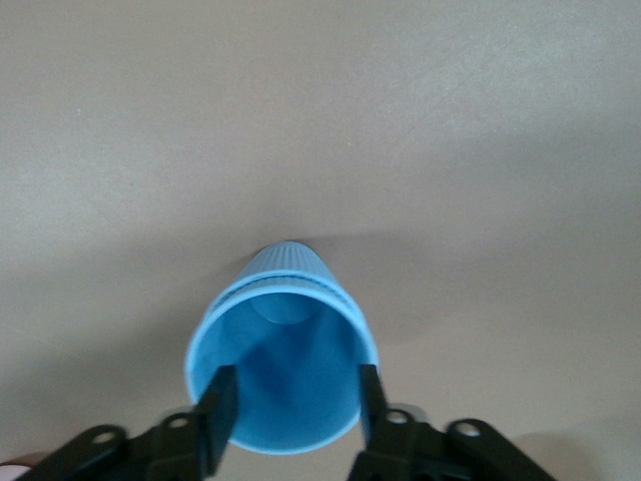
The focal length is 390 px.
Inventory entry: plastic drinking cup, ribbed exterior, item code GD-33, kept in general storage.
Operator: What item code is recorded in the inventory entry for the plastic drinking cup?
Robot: GD-33
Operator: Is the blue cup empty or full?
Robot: The blue cup is empty.
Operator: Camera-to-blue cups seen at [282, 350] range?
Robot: That's 24.1cm.
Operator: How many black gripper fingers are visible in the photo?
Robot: Two black gripper fingers are visible.
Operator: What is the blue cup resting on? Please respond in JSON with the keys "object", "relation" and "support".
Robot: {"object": "blue cup", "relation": "on", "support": "plain grey surface"}
